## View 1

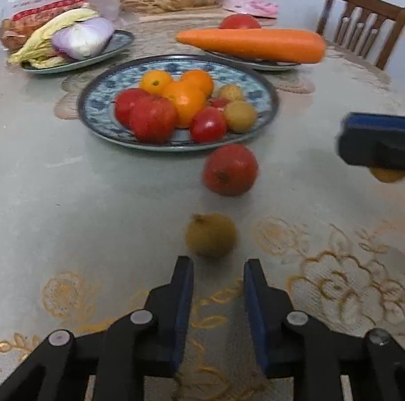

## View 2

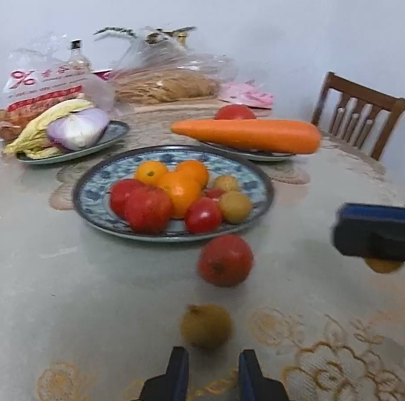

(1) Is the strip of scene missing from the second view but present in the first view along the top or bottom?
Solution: bottom
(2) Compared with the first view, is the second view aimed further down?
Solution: no
